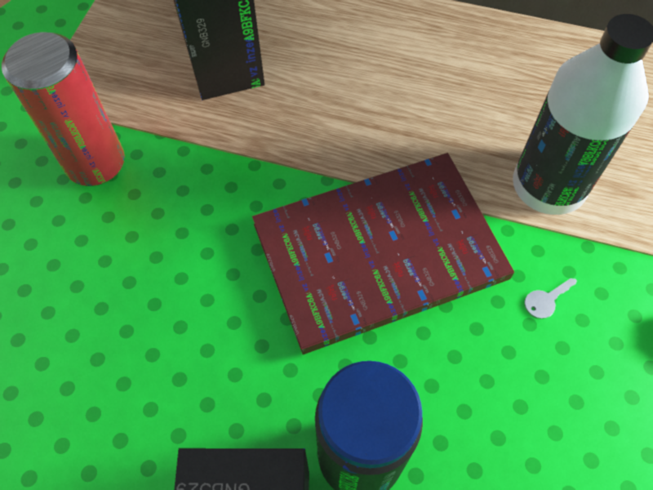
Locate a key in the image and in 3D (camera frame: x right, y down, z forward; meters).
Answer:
(545, 300), at (0.172, 0.044, 0.531)

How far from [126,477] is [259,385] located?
0.112 m

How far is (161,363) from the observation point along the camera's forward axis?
51.3 centimetres

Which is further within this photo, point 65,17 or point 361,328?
point 65,17

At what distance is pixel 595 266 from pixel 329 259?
0.711 ft

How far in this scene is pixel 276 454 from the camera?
0.398 meters

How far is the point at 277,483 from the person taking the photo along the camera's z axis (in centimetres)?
39.0

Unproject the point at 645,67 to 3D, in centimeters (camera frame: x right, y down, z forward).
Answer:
(30.2, -16.8, 64.1)

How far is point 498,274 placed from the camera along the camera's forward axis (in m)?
0.526

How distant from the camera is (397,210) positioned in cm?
55.4

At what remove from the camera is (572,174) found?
51.3 cm

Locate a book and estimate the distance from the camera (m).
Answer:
(379,251), 0.536 m

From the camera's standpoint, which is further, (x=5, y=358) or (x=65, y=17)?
(x=65, y=17)

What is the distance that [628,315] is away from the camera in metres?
0.529

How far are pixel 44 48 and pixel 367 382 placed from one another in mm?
330

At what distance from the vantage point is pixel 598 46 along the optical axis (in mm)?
446

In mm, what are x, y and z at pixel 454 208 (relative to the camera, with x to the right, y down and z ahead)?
(105, -30, 554)

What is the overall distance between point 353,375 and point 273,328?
0.164 meters

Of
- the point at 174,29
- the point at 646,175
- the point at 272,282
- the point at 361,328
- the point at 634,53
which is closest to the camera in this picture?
the point at 634,53
